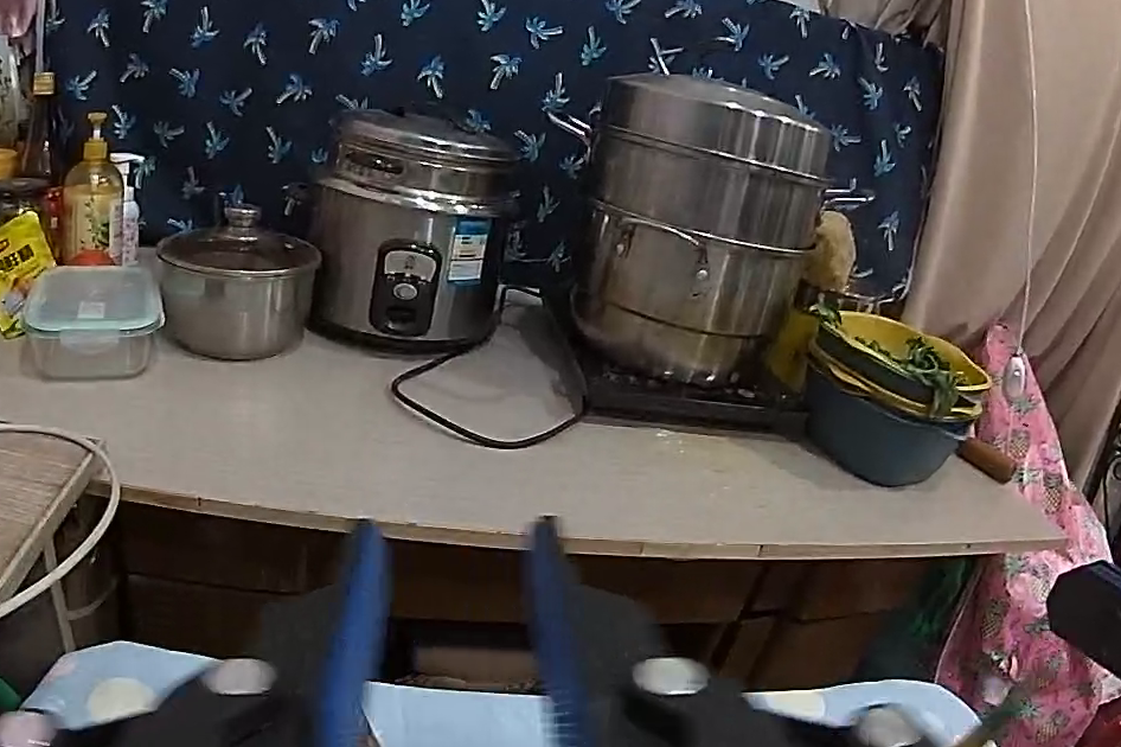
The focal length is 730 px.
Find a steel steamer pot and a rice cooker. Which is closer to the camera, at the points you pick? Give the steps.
Steel steamer pot: at (704, 174), depth ≈ 70.1 cm
Rice cooker: at (415, 200), depth ≈ 78.7 cm
Compare the depths: 70.1 < 78.7
Answer: steel steamer pot
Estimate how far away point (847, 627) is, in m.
0.817
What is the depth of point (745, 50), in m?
0.995
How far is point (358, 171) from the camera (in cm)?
80.1
